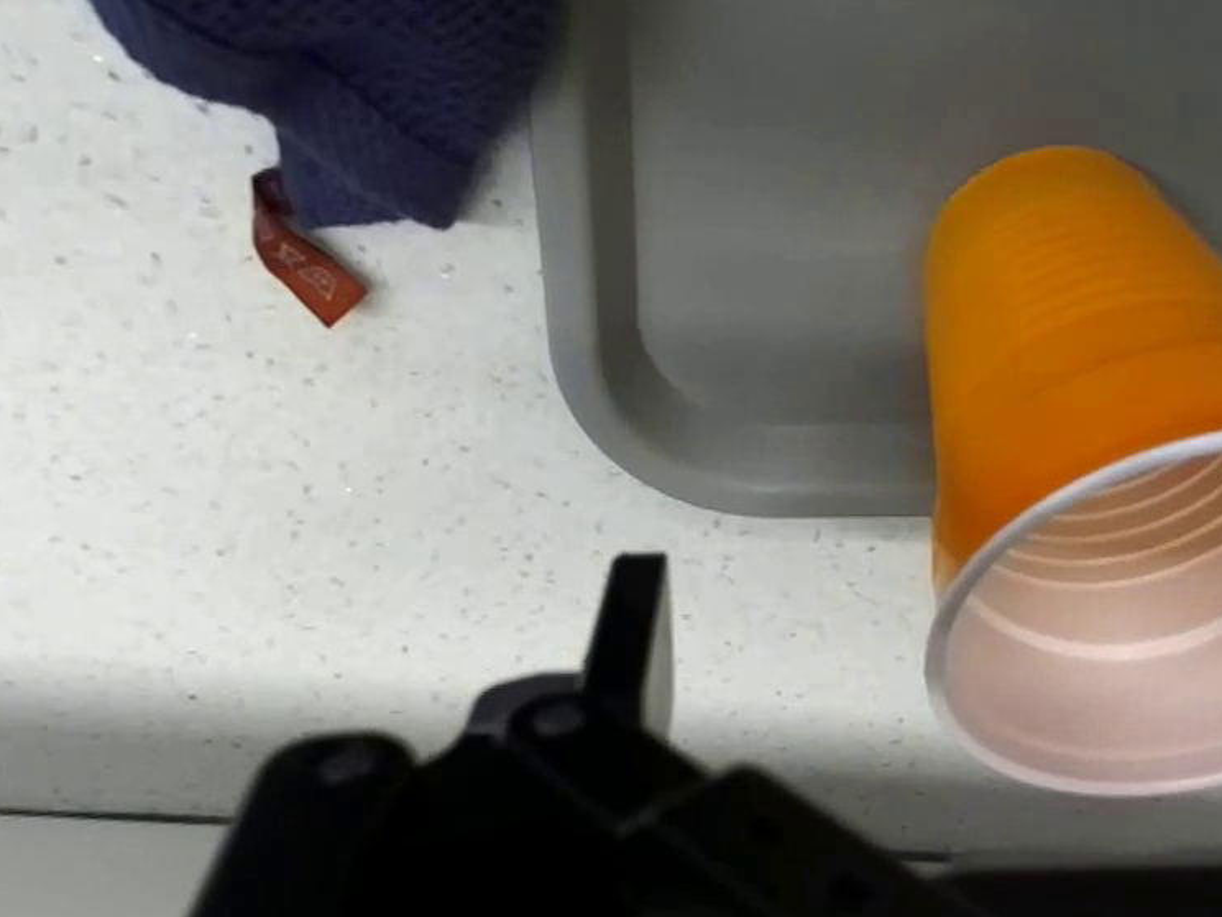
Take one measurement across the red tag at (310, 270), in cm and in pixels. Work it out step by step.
True size ≈ 3.3 cm
Endpoints: (253, 193), (344, 315)
Apparent size = √((344 - 253)² + (315 - 193)²) = 152 px
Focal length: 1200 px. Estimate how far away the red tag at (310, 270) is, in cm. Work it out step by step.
Distance = focal length · true size / apparent size = 1200 · 3.3 / 152 = 26.1 cm
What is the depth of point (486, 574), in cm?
35.3
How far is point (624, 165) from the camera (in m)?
0.26
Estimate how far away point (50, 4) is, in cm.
23.8
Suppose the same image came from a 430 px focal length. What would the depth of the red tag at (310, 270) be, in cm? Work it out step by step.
Distance = focal length · true size / apparent size = 430 · 3.3 / 152 = 9.3 cm
